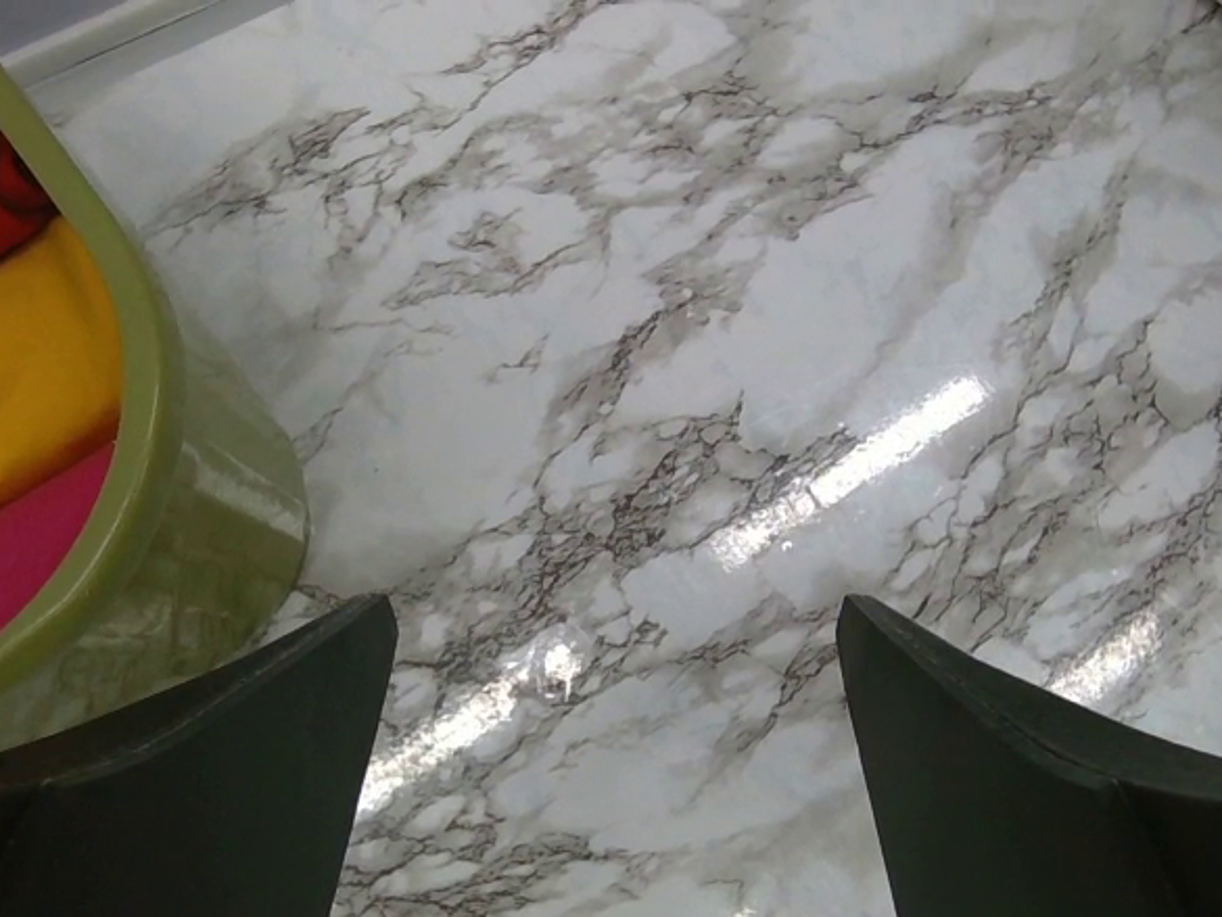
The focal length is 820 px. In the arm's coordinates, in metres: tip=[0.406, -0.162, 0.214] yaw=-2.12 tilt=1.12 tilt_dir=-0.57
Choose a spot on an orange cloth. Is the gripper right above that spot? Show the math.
Orange cloth: pixel (44, 354)
Going straight down, the gripper lands at: (607, 672)
Offset right in the image ~ -0.180 m
Offset up in the image ~ 0.094 m
Image right, in the arm's axes = (cos(yaw), sin(yaw)) = (cos(-2.12), sin(-2.12)) = (-0.522, -0.853)
Image up, in the arm's axes = (-sin(yaw), cos(yaw)) = (0.853, -0.522)
Move = offset right * image right + offset up * image up = -0.180 * (-0.522, -0.853) + 0.094 * (0.853, -0.522) = (0.174, 0.104) m
Goal = tip + move = (0.406, -0.162) + (0.174, 0.104) = (0.580, -0.058) m
Distance to move = sqrt(0.174**2 + 0.104**2) = 0.203 m
Lined up (within 0.02 m)? 0.203 >= 0.02, so no
